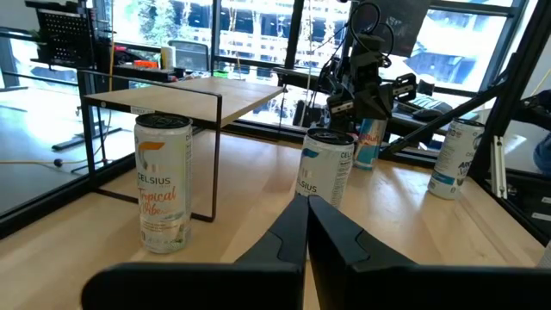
<question>Determine whether the silver can at pixel (328, 145) is within 4 inches of the end-effector fingertips. Answer in JSON.</question>
<answer>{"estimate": false}</answer>
